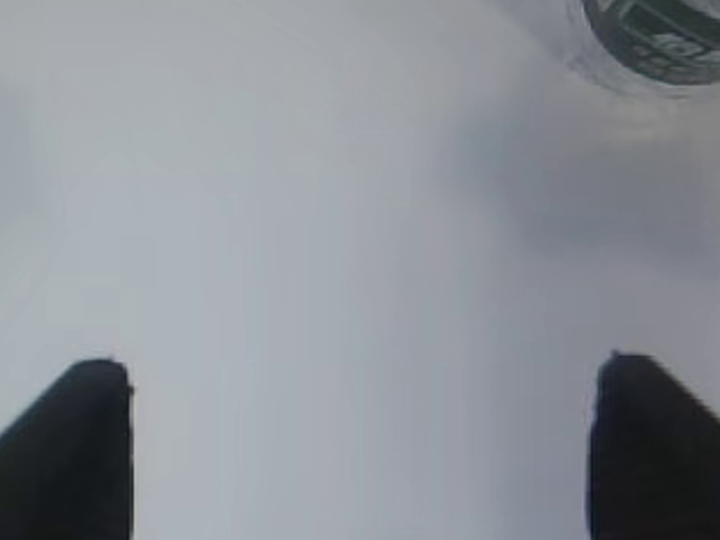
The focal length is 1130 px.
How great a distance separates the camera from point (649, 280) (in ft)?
1.136

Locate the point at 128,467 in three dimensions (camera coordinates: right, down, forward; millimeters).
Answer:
(-23, 20, 118)

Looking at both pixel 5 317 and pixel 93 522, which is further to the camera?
pixel 5 317

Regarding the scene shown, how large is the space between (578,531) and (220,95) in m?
0.165

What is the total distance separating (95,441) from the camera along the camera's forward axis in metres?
0.105

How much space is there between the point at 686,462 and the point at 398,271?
0.246 meters

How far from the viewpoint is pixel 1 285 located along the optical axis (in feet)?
1.097

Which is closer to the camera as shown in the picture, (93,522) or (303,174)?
(93,522)

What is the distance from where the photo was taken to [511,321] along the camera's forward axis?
0.342 m

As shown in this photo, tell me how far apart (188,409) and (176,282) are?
0.037 m

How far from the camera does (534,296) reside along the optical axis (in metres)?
0.344

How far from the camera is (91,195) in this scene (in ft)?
1.112

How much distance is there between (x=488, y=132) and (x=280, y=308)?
0.083 m

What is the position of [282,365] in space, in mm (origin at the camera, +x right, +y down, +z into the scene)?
(-23, 28, 337)

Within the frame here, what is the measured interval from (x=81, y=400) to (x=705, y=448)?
56 millimetres

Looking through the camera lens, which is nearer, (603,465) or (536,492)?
(603,465)

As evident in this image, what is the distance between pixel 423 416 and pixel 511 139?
8.8 cm

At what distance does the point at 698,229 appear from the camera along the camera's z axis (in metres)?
0.349

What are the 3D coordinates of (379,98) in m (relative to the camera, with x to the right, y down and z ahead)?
(0.006, -0.053, 0.348)

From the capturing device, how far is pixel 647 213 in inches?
13.73

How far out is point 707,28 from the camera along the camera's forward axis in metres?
0.280
